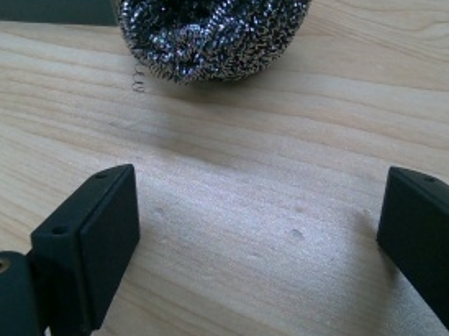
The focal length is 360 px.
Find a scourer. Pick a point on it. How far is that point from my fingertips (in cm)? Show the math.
Where the fingertips would meet: at (258, 197), depth ≈ 11.2 cm
Scourer: at (215, 22), depth ≈ 9.2 cm
Forward = object depth - fingertip depth = 9.2 - 11.2 = -2.0 cm
Right of the fingertips ≈ -1.3 cm
Down from the fingertips ≈ -4.7 cm
Total distance = √(forward² + right² + down²) = √((-2.0)² + (-1.3)² + (-4.7)²) = 5.3 cm
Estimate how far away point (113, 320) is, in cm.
9.5
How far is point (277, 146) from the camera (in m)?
0.121
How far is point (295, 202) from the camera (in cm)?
11.2
